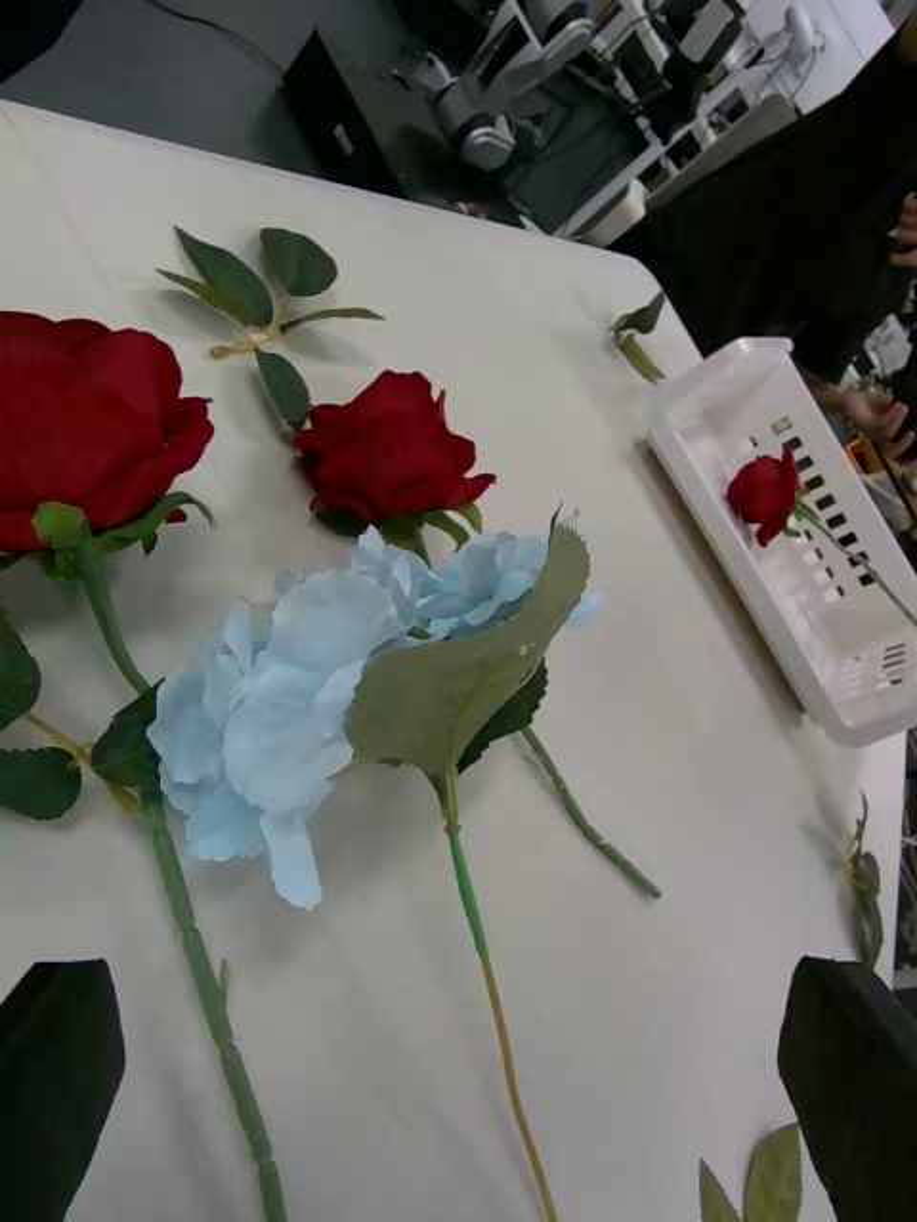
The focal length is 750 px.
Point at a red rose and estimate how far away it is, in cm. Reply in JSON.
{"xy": [392, 447], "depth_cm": 31.9}
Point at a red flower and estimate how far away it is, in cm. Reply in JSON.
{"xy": [765, 493], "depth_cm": 73.6}
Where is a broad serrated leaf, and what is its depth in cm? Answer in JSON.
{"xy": [42, 783], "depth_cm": 19.8}
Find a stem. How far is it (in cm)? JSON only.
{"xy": [644, 884], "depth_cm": 40.3}
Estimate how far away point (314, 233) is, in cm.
44.9
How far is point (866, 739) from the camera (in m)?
0.658
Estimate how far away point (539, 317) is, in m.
0.656
